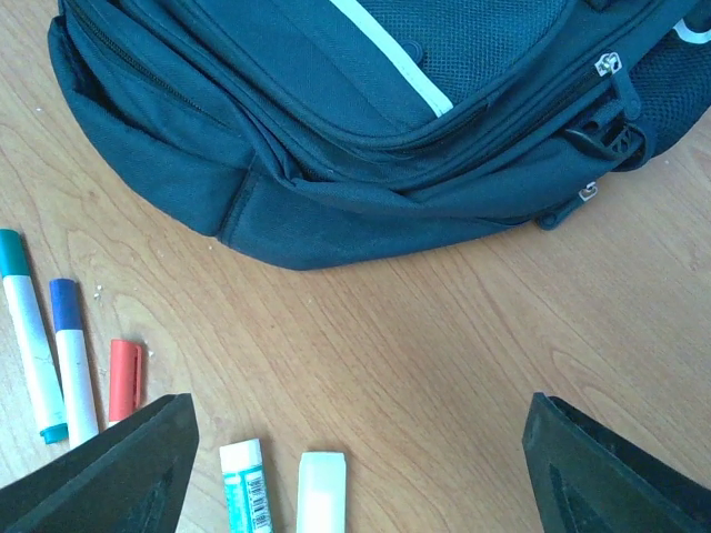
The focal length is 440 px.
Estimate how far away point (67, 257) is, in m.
0.252
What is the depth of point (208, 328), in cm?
24.7
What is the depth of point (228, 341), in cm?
24.5
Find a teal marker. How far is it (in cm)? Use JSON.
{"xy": [28, 333], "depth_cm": 22.8}
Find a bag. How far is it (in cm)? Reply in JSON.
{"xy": [333, 122], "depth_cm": 21.1}
